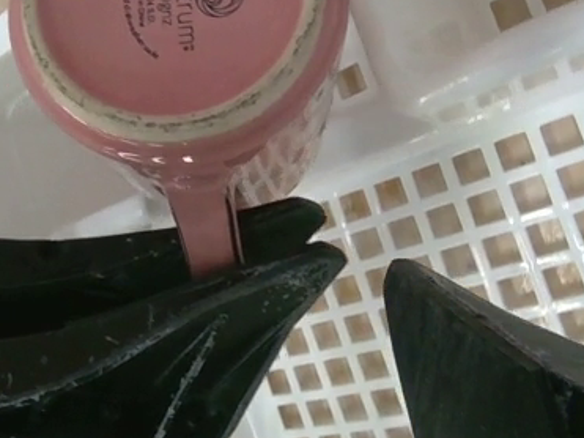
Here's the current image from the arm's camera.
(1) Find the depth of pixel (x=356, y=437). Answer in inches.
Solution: Approx. 14.8 inches.
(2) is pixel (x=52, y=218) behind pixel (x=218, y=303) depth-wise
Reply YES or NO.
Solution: YES.
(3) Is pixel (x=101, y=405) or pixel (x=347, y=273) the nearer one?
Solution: Pixel (x=101, y=405).
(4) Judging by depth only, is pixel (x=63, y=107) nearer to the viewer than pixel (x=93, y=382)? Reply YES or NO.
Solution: YES.
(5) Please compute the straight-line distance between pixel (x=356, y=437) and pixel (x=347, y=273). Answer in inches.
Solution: Approx. 3.5 inches.
